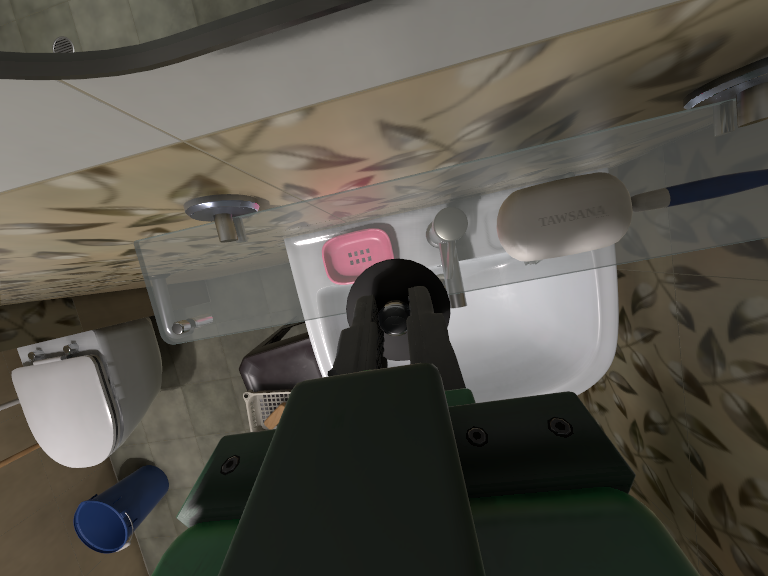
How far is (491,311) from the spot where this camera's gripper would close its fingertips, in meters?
0.51

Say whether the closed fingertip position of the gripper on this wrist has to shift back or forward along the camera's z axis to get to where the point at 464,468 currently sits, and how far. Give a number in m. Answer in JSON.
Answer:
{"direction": "back", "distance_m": 0.102}

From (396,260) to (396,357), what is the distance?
0.203 feet

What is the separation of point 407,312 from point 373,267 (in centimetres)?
3.9

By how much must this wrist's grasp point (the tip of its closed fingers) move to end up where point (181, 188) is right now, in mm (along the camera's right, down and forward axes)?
(-148, -83, 30)

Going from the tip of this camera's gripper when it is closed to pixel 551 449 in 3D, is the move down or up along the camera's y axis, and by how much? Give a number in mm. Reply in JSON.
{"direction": "down", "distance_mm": 19}

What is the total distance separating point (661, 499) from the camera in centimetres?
48.4

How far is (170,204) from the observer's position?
0.702 ft

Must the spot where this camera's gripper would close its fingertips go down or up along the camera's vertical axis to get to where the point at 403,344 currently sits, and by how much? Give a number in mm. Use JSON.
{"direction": "down", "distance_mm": 22}

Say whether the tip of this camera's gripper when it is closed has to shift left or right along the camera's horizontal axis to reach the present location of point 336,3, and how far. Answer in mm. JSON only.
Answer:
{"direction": "left", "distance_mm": 17}

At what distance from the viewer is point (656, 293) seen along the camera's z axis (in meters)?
0.41

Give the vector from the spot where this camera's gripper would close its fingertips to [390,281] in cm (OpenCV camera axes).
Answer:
(-0.3, -1.8, 0.6)

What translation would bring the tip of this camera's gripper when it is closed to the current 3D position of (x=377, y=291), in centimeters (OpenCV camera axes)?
(-1.1, -1.1, 0.7)

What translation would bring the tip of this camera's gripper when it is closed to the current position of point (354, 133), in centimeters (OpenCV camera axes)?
(-2.4, -10.5, 0.1)

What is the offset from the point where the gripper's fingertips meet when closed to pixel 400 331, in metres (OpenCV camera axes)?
(0.002, 0.010, -0.010)

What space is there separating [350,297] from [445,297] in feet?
0.19

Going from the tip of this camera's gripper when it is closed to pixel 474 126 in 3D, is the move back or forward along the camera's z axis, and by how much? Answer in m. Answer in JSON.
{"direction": "forward", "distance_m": 0.025}

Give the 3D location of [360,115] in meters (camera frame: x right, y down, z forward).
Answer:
(-0.012, -0.090, 0.141)

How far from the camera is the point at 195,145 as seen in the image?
5.43 inches

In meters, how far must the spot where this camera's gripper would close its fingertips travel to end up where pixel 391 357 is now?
0.04
